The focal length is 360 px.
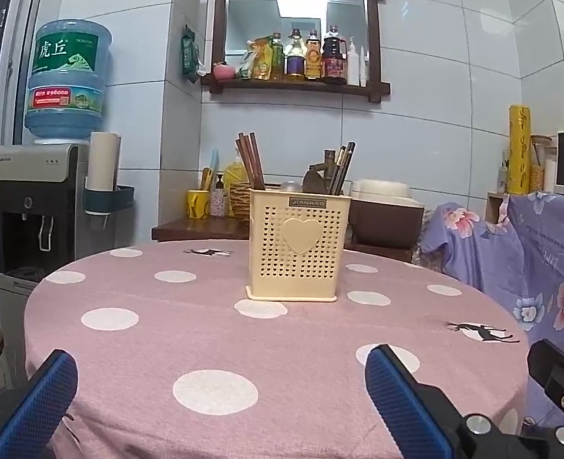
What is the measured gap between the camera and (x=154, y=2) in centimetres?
101.2

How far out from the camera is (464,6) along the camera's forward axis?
129.2 cm

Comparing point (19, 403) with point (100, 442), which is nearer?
point (19, 403)

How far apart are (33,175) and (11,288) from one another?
1.229 ft

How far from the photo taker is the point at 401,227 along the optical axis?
0.98 metres

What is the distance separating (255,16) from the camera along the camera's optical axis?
54.62 inches

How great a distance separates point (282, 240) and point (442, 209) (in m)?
0.78

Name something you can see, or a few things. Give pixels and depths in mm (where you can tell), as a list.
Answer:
- water dispenser (44, 205)
- cream perforated utensil holder (298, 247): 500 mm
- round pink polka-dot table (162, 341): 345 mm

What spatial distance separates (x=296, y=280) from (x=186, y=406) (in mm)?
289

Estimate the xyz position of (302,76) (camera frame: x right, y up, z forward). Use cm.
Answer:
(9.8, 59.7, 133.1)

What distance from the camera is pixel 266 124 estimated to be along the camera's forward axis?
4.746 ft

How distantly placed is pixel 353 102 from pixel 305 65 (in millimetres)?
248

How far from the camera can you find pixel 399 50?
1.36 meters

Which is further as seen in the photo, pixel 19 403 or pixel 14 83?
pixel 14 83

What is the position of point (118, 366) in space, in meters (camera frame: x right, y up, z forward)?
(-0.143, -0.123, 0.281)

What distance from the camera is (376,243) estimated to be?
1012 mm

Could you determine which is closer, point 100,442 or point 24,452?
point 24,452

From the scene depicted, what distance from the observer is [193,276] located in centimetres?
58.5
